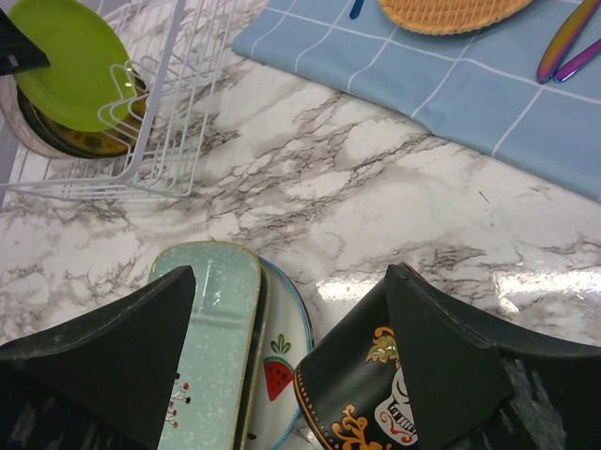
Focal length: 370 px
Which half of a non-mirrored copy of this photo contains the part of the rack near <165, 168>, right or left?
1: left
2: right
1
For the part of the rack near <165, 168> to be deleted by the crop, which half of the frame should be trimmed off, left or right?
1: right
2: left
2
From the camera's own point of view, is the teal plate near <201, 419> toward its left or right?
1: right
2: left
2
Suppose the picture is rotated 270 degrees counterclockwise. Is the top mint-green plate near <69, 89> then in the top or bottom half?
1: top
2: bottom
1
